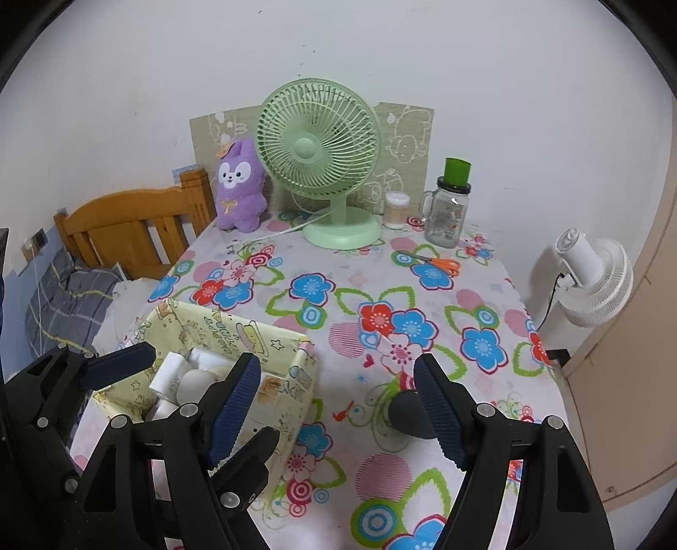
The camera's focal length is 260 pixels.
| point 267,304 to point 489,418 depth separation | 33.4 centimetres |
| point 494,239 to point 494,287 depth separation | 21.7 centimetres |
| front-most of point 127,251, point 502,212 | point 502,212 |
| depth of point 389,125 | 49.1 centimetres |
